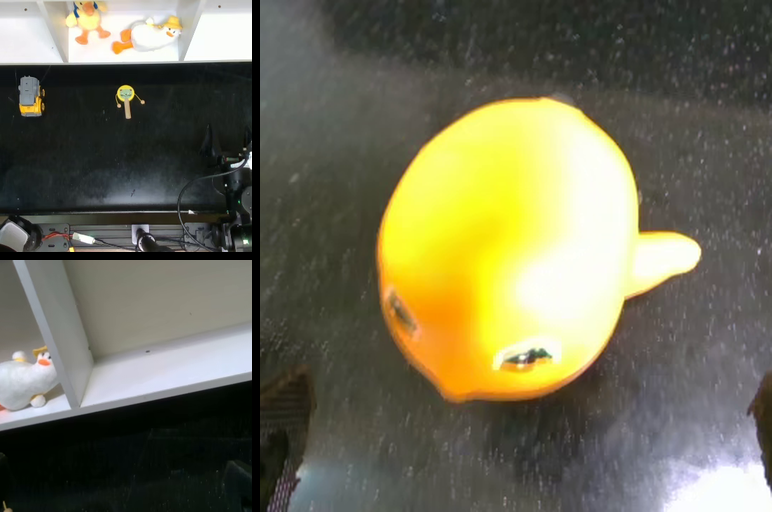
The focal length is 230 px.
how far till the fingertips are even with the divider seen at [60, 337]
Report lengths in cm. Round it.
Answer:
23
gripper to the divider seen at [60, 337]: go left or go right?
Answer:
left
